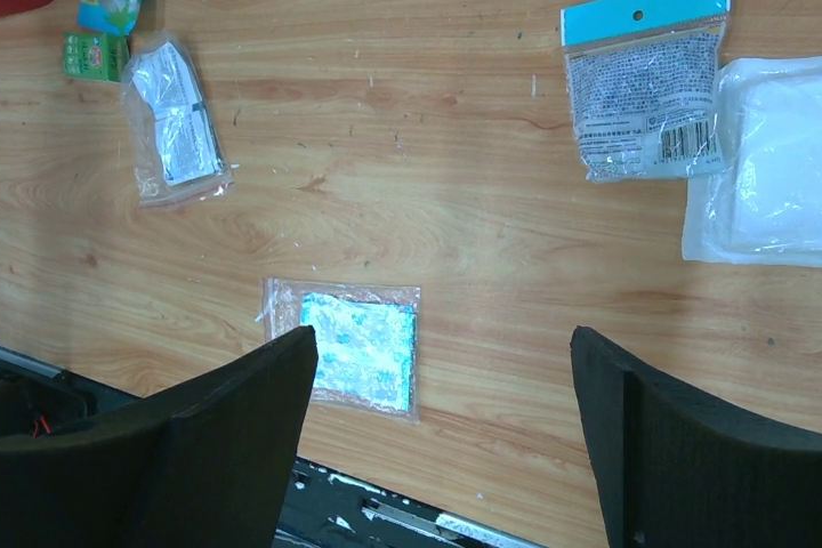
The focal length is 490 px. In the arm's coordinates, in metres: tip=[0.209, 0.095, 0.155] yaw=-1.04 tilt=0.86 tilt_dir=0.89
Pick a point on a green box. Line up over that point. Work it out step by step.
Green box: pixel (95, 51)
Where the gripper would land: (548, 288)
Error right in the picture ≈ -0.348 m
Error up in the picture ≈ 0.171 m
Picture right, in the arm's axes = (cos(yaw), sin(yaw)) = (cos(-1.04), sin(-1.04)) = (0.506, -0.862)
Picture up, in the arm's axes = (-sin(yaw), cos(yaw)) = (0.862, 0.506)
Move = error right × picture right + error up × picture up = -0.348 × (0.506, -0.862) + 0.171 × (0.862, 0.506) = (-0.029, 0.387) m
New position = tip + move = (0.209, 0.095) + (-0.029, 0.387) = (0.180, 0.482) m
Distance to move = √((-0.029)² + 0.387²) = 0.388 m
Lined up to begin with (within 0.02 m)? 0.388 ≥ 0.02, so no
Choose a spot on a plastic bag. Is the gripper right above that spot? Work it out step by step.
Plastic bag: pixel (639, 45)
Where the gripper would land: (548, 288)
Error right in the picture ≈ 0.048 m
Error up in the picture ≈ 0.123 m
Picture right, in the arm's axes = (cos(yaw), sin(yaw)) = (cos(-1.04), sin(-1.04)) = (0.506, -0.862)
Picture up, in the arm's axes = (-sin(yaw), cos(yaw)) = (0.862, 0.506)
Move = error right × picture right + error up × picture up = 0.048 × (0.506, -0.862) + 0.123 × (0.862, 0.506) = (0.130, 0.021) m
New position = tip + move = (0.209, 0.095) + (0.130, 0.021) = (0.339, 0.116) m
Distance to move = √(0.130² + 0.021²) = 0.132 m
Lined up (within 0.02 m)? 0.132 ≥ 0.02, so no
